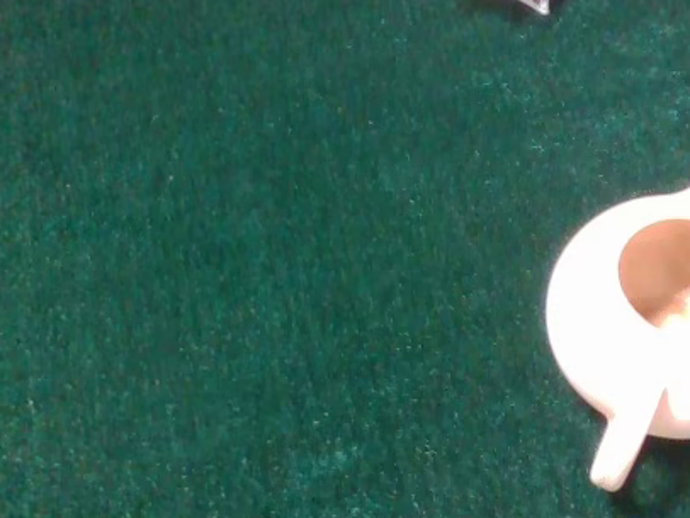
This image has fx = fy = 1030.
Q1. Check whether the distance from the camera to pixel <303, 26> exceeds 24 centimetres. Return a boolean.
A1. true

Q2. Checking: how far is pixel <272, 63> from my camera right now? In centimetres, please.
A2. About 48.3 centimetres.

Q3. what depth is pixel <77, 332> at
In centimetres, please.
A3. Roughly 41.2 centimetres from the viewpoint.

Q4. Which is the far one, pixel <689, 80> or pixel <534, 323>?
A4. Pixel <689, 80> is further away.

